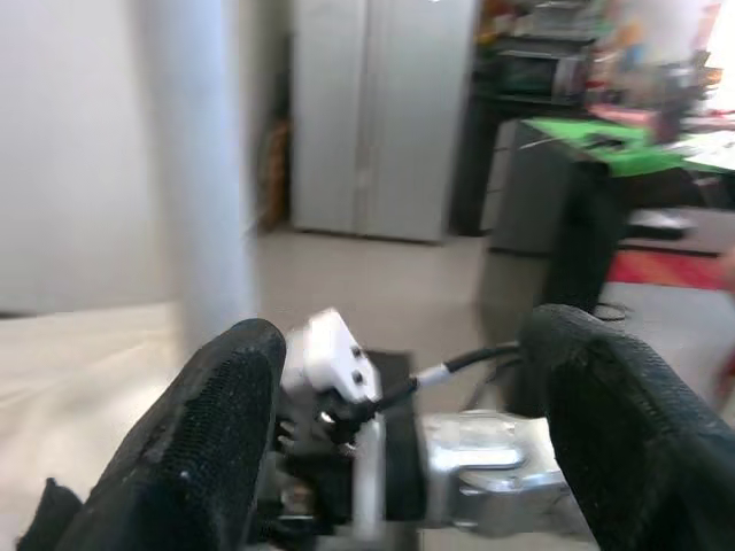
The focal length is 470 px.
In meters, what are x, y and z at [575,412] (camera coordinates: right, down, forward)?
(0.034, 0.022, 0.077)

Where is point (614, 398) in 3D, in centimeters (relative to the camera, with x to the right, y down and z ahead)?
(3.5, 1.7, 6.7)

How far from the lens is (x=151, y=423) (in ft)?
0.210

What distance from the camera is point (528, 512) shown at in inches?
9.50

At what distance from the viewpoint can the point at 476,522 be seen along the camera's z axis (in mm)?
241

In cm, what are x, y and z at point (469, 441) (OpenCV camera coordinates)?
(5.1, 8.5, 24.3)

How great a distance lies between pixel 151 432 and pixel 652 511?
6.7 centimetres

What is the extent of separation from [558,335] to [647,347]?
0.051ft

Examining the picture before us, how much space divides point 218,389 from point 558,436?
0.059m

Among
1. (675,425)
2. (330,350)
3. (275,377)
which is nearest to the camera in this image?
(675,425)

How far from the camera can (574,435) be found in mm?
78

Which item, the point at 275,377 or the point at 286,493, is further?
the point at 286,493

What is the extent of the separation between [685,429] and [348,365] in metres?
0.165

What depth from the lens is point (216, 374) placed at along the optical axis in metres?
0.073

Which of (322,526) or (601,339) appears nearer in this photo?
(601,339)

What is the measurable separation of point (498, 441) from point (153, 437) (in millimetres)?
217

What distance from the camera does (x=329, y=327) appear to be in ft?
0.701

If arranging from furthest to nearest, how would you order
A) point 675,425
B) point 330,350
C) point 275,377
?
1. point 330,350
2. point 275,377
3. point 675,425

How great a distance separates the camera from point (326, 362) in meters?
0.198

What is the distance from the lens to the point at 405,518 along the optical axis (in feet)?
0.765

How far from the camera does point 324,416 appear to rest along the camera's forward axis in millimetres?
209
